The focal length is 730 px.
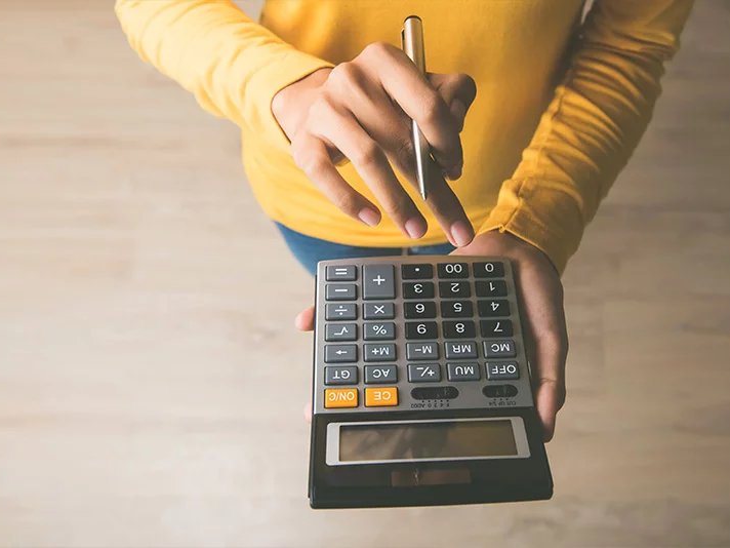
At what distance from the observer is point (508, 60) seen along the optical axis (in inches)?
18.7

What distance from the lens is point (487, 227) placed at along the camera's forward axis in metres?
0.50

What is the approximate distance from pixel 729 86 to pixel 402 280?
94cm

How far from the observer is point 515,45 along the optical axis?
18.3 inches

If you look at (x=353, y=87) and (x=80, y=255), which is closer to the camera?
(x=353, y=87)

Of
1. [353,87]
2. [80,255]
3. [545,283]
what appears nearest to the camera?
[353,87]

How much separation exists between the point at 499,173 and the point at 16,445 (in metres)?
0.70

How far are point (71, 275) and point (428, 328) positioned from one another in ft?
2.39

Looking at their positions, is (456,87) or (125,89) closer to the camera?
(456,87)

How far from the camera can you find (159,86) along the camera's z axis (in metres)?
1.21

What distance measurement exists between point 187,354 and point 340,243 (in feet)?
1.40

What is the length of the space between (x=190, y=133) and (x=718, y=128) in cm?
83

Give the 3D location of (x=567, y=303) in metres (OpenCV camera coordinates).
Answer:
(0.28, 0.04, 0.98)

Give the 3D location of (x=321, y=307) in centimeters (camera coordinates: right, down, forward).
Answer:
(-3, 2, 47)

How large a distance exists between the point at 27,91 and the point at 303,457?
29.9 inches

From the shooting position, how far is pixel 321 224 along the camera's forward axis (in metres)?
0.59

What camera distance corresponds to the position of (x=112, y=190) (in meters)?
1.11

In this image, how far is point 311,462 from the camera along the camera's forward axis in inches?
16.4

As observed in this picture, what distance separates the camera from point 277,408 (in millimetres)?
932

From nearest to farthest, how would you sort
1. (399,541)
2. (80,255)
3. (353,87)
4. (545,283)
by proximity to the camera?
(353,87) → (545,283) → (399,541) → (80,255)

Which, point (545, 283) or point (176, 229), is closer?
point (545, 283)

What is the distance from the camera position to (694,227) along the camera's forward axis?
3.42 ft

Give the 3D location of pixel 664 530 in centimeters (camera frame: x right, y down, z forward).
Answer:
(36, 30, 85)
